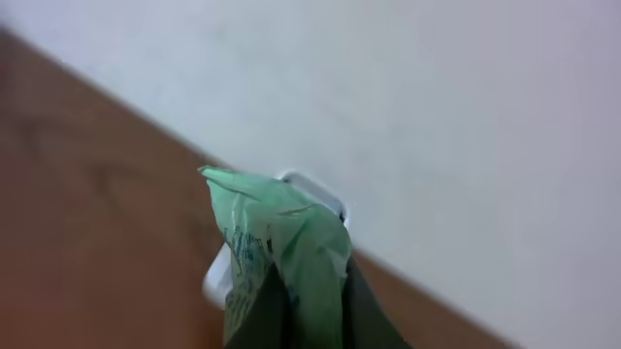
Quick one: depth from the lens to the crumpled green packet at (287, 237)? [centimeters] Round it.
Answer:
Depth: 9 cm.
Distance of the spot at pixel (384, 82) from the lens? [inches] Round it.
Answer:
About 11 in.
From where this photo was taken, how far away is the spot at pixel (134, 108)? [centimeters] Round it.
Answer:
That's 39 cm.
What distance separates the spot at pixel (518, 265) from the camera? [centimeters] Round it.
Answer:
Estimated at 34 cm.
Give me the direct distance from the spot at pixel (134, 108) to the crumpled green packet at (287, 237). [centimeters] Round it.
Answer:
They're about 38 cm apart.
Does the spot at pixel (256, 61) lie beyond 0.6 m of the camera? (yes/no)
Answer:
No
